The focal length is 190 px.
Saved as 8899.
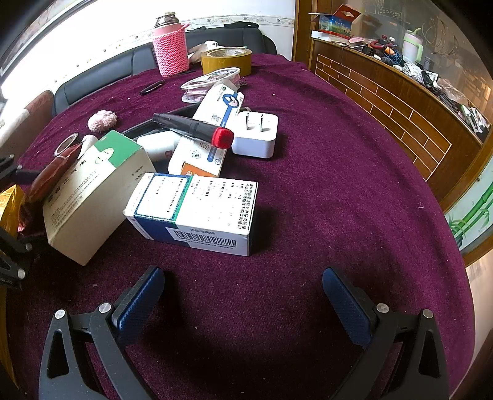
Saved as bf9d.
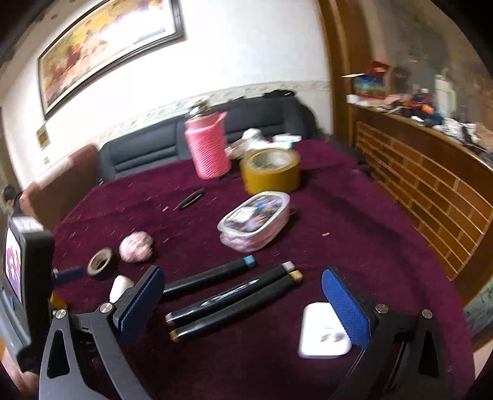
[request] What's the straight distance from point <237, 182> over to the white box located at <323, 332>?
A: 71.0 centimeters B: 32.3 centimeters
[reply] B: 32.3 centimeters
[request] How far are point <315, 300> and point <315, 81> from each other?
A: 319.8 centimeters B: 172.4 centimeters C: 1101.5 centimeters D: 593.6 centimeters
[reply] B: 172.4 centimeters
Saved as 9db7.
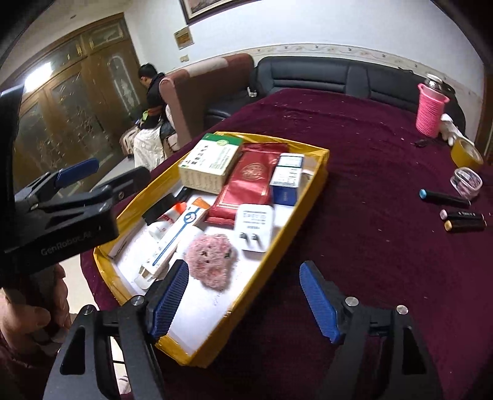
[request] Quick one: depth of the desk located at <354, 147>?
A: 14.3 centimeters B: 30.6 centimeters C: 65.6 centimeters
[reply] B: 30.6 centimeters
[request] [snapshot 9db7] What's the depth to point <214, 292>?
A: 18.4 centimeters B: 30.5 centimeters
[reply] A: 18.4 centimeters
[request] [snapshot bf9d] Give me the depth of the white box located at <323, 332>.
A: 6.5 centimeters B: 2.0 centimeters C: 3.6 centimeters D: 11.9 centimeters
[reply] D: 11.9 centimeters
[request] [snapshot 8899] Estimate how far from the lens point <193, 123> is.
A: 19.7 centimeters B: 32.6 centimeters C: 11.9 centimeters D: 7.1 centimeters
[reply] C: 11.9 centimeters
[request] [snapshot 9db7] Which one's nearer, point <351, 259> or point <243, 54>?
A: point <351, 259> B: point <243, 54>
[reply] A: point <351, 259>
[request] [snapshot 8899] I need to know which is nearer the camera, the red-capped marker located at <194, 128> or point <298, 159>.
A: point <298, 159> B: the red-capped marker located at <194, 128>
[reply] B: the red-capped marker located at <194, 128>
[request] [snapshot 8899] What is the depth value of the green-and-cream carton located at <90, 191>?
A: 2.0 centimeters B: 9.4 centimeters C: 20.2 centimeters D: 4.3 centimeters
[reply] B: 9.4 centimeters
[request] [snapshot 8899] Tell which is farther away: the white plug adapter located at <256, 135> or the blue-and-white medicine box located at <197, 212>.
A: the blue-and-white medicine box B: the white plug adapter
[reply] B: the white plug adapter
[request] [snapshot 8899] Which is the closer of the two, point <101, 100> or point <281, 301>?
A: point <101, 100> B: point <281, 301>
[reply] B: point <281, 301>
